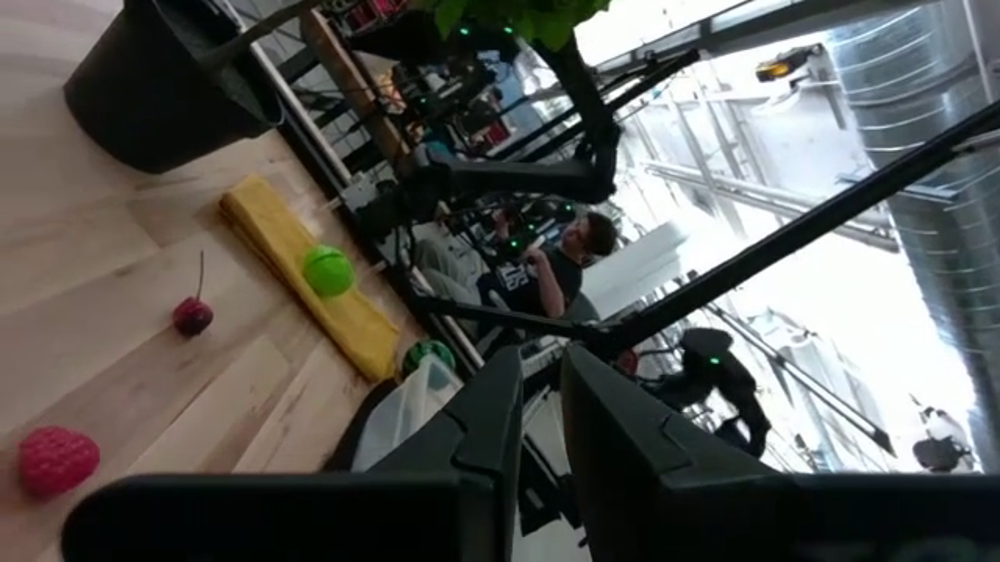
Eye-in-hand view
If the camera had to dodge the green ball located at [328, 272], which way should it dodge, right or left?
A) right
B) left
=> A) right
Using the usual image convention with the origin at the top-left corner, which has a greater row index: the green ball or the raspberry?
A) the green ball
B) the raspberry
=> B) the raspberry
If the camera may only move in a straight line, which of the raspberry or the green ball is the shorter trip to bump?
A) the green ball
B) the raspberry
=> B) the raspberry
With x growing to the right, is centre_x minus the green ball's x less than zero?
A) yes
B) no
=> B) no
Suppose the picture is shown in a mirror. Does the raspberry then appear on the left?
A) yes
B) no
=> B) no
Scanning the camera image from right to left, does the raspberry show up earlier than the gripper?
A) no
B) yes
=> A) no
